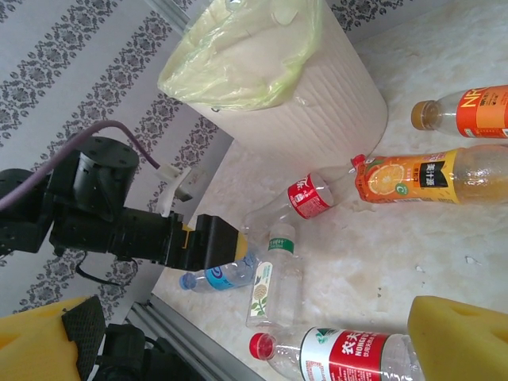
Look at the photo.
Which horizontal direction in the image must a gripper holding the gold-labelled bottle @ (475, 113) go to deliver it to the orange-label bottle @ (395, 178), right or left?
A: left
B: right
A
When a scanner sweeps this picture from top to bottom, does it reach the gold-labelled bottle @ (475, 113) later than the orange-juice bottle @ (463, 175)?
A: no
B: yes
A
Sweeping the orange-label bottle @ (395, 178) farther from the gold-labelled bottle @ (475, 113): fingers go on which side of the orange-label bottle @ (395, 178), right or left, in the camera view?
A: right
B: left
A
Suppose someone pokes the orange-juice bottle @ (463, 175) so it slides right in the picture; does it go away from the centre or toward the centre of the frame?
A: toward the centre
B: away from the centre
B
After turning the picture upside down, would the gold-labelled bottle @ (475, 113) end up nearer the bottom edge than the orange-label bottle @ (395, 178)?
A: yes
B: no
A
